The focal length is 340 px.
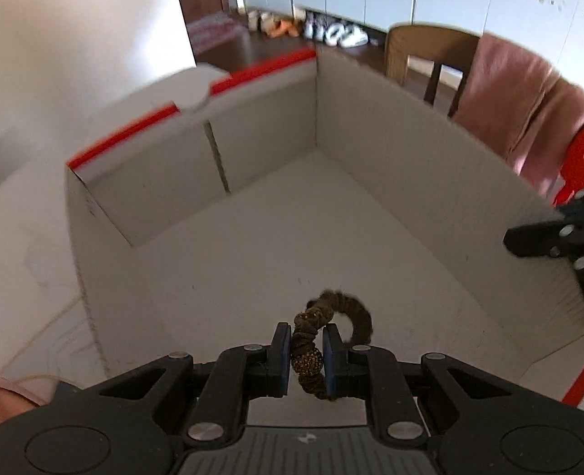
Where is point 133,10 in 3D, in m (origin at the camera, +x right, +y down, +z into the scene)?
(-0.536, -0.760, 0.858)

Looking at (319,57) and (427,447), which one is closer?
(427,447)

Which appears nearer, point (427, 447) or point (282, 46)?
point (427, 447)

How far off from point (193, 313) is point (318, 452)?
20.4 centimetres

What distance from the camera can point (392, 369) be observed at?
0.273 ft

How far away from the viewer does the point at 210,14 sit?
251.9cm

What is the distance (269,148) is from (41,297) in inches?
10.26

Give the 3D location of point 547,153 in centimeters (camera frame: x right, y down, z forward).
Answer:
(38.1, -13.0, 39.3)

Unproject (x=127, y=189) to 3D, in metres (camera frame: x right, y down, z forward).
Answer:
(-0.121, -0.036, 0.228)

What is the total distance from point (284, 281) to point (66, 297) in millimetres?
204

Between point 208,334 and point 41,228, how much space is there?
25.1cm

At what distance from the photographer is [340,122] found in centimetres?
27.6

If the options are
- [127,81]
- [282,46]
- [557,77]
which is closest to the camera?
[557,77]

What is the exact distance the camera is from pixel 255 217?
0.28 metres

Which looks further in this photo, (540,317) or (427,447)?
(540,317)

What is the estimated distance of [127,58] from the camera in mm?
963

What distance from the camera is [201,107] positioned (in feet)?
0.71

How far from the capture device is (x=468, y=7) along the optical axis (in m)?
1.22

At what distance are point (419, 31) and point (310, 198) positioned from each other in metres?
0.41

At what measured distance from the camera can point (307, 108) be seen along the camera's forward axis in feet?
0.91

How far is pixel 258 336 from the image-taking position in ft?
0.74

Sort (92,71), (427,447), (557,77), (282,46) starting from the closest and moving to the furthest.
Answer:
(427,447)
(557,77)
(92,71)
(282,46)

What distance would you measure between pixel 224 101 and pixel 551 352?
28.7 cm
